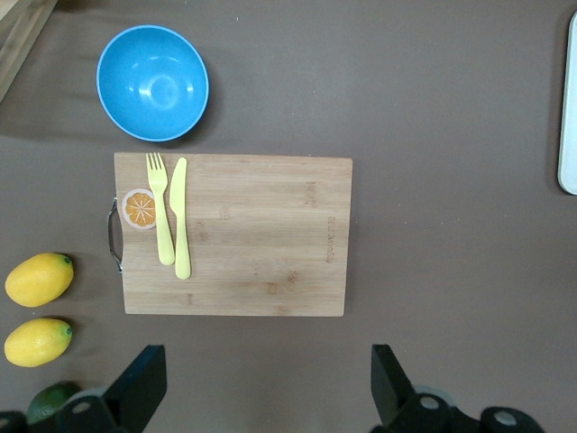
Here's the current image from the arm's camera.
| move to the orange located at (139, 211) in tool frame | left: 202 mm, up: 46 mm, forward: 326 mm |
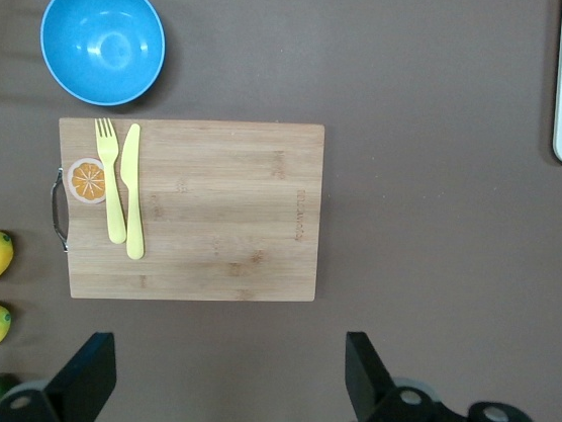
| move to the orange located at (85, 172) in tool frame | left: 203 mm, up: 59 mm, forward: 328 mm |
